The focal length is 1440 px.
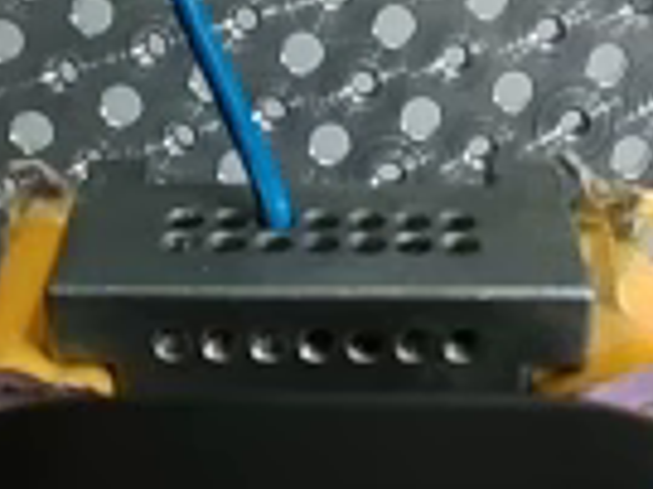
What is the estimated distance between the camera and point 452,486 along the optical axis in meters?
0.09

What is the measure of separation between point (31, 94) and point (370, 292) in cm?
19.9

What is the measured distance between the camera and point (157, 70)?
303mm

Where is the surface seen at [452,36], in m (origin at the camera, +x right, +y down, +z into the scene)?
(0.026, -0.043, 0.300)

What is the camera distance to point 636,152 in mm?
304

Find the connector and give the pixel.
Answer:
(311, 263)

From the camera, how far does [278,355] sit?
0.408ft

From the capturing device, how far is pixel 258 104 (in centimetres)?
30.4

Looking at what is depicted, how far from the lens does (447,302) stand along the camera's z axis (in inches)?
4.76

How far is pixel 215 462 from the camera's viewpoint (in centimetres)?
8.8

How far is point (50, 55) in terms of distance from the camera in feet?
0.99

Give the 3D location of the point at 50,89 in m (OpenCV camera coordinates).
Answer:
(-0.058, -0.033, 0.305)
